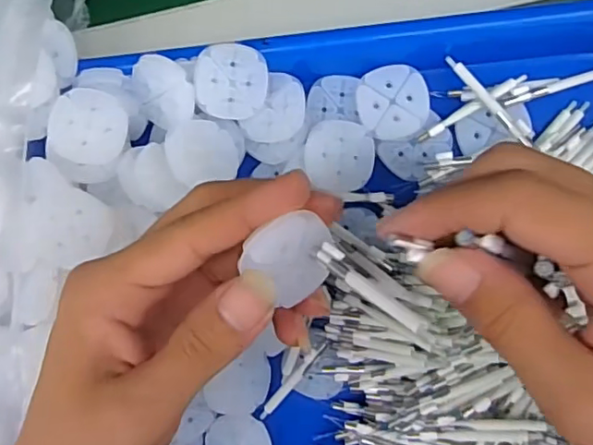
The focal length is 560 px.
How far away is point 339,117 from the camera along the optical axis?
0.962 ft

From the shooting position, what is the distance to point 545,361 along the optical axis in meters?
0.159

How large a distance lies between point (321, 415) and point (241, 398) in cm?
4.4

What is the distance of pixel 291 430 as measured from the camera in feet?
1.001

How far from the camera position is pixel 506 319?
0.164m

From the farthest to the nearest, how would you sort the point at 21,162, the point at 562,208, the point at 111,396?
the point at 21,162 → the point at 111,396 → the point at 562,208

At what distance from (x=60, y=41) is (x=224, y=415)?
21.3 cm

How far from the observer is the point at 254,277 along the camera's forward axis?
18.5 centimetres

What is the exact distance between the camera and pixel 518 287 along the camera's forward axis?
16.6 centimetres

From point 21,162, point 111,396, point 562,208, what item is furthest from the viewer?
point 21,162

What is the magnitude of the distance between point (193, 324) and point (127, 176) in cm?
10.9

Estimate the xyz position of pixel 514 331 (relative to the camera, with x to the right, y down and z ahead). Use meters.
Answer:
(0.064, 0.032, 0.163)

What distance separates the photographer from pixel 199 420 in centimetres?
30.6

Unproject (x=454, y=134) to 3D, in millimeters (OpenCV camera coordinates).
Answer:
(81, -45, 288)

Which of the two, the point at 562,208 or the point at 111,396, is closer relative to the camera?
the point at 562,208

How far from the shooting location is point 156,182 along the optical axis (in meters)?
0.268

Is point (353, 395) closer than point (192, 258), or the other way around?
point (192, 258)

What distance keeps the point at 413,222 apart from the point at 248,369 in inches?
6.41

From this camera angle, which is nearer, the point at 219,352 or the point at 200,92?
the point at 219,352

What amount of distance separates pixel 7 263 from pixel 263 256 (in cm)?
13.4

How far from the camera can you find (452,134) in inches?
11.36

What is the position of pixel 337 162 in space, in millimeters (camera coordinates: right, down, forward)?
(21, -30, 285)

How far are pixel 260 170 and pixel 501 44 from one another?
0.139 meters
